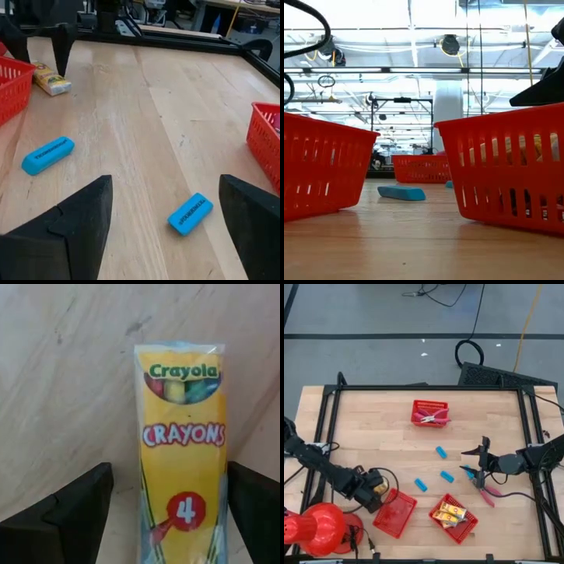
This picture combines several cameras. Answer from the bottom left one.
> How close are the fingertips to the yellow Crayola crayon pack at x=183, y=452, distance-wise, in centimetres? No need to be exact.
3
